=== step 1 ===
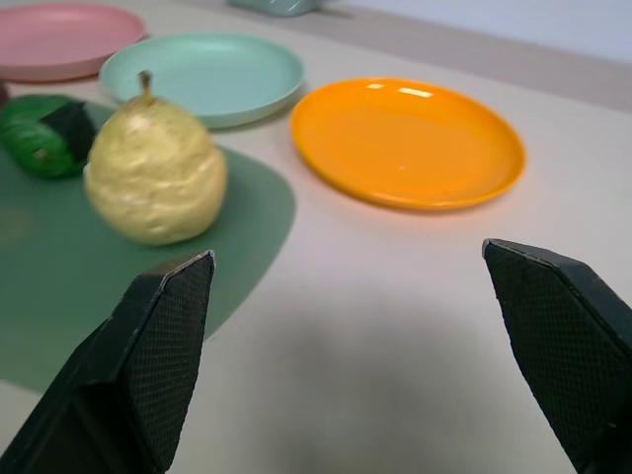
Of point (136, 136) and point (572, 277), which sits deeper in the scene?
Point (136, 136).
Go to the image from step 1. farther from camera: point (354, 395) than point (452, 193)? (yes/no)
No.
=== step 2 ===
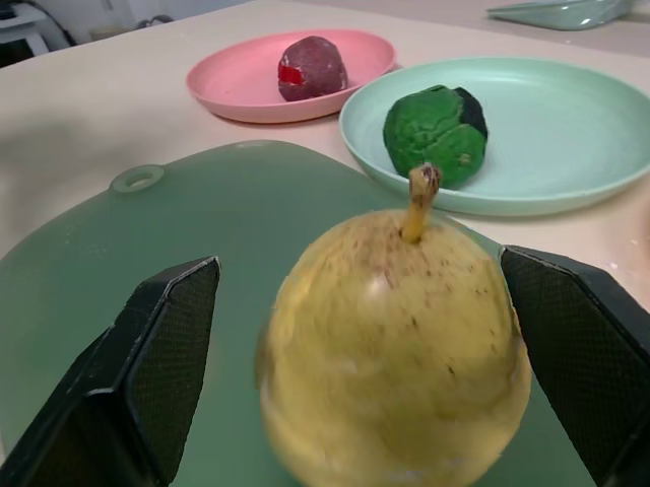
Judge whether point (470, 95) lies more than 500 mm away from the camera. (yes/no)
No.
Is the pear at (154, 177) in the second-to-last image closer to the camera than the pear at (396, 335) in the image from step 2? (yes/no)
No.
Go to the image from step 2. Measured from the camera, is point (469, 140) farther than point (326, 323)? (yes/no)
Yes.
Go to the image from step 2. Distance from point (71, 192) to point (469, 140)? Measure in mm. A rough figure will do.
264 mm.
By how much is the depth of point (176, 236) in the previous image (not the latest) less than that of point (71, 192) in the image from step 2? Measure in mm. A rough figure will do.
64 mm.
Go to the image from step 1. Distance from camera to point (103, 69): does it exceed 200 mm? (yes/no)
Yes.
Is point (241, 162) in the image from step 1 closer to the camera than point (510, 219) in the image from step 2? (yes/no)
No.
